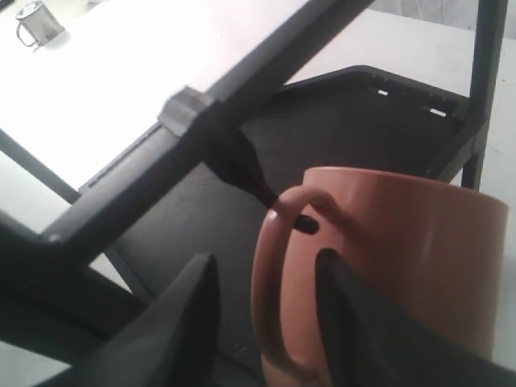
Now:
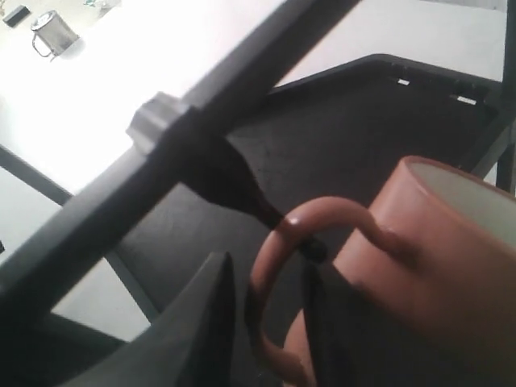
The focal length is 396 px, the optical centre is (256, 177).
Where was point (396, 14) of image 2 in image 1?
[378, 29]
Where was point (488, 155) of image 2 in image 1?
[453, 162]
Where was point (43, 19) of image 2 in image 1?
[28, 9]
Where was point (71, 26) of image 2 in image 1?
[57, 17]
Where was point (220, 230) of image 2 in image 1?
[209, 220]
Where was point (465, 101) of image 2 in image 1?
[437, 113]
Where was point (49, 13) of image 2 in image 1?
[36, 3]
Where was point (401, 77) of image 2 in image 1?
[381, 88]
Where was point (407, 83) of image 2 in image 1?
[386, 94]
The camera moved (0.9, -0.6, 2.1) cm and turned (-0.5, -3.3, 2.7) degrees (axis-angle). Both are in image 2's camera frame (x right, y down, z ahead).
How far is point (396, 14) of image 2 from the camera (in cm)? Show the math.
Same point in image 1: (378, 29)
Lens distortion: small
Corrected for the turn = (378, 29) rotated by (0.5, 3.3, -2.7) degrees = (396, 16)
Shift in y = 16 − 14 = 2 px, too small to triangulate
Depth by eye ≈ 59.4 cm
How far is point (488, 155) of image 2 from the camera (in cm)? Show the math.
Same point in image 1: (453, 162)
Lens distortion: small
Corrected for the turn = (453, 162) rotated by (0.5, 3.3, -2.7) degrees = (481, 148)
Shift in x = 481 − 488 = -7 px, too small to triangulate
Depth by eye ≈ 23.3 cm
